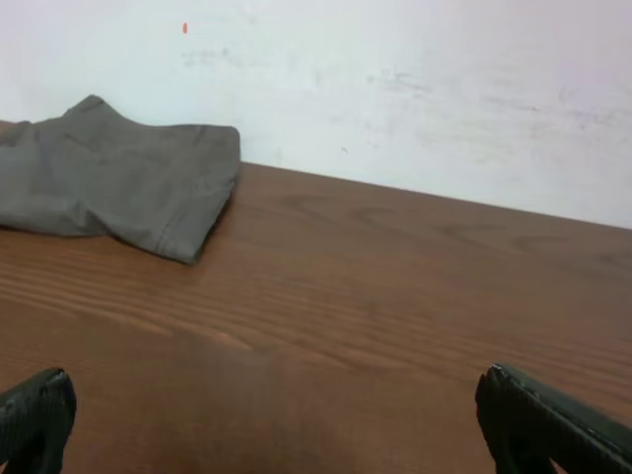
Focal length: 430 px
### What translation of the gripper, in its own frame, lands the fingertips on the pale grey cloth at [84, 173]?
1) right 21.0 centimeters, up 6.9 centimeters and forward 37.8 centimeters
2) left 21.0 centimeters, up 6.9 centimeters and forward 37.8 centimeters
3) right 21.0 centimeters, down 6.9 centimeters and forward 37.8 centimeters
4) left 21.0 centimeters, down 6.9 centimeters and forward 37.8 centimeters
4)

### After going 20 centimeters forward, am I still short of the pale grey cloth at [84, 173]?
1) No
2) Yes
2)

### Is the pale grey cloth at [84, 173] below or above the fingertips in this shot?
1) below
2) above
2)

